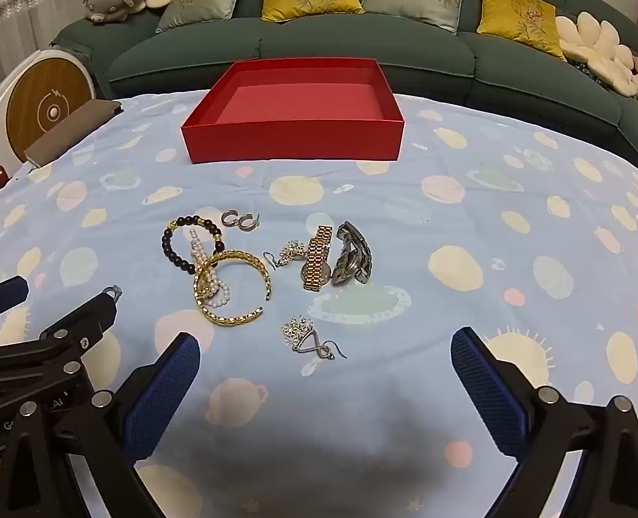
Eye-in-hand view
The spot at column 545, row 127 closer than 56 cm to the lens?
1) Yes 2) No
2
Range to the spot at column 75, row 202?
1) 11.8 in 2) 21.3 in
1
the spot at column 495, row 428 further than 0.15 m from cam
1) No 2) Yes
1
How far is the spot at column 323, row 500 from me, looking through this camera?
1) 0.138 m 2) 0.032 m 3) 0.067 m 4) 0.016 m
1
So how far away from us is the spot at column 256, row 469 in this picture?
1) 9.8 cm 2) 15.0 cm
2
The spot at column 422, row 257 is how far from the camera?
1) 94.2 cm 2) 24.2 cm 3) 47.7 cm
2
